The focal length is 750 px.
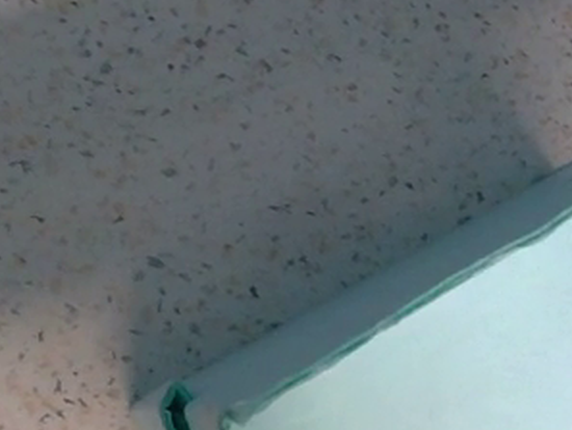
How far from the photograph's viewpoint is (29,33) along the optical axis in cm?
21.3

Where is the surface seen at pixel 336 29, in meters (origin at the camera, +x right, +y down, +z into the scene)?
(0.015, -0.057, 0.239)

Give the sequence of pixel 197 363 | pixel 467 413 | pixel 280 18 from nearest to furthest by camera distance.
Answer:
1. pixel 467 413
2. pixel 197 363
3. pixel 280 18

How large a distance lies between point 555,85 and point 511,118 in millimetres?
21

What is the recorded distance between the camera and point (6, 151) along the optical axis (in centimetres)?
20.5

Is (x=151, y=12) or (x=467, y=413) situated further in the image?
(x=151, y=12)

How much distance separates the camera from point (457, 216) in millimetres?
239

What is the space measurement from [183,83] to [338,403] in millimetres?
140

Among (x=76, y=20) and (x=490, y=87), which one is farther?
(x=490, y=87)

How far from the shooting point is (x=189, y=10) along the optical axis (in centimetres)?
22.7

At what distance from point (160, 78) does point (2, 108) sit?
0.045 meters

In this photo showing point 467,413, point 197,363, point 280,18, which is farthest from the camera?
point 280,18

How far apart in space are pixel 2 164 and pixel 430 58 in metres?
0.136

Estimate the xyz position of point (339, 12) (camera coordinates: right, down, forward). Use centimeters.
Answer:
(1.7, -6.3, 24.0)

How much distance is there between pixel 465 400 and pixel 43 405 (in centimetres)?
12.7

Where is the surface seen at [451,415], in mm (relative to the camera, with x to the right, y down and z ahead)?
(25, 30, 111)

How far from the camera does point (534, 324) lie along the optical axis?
11.7 cm

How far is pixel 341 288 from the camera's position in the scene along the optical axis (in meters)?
0.224

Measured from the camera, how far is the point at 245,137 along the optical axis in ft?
0.736

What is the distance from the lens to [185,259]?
0.213 metres

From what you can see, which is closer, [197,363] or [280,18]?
[197,363]

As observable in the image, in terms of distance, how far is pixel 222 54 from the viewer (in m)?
0.227
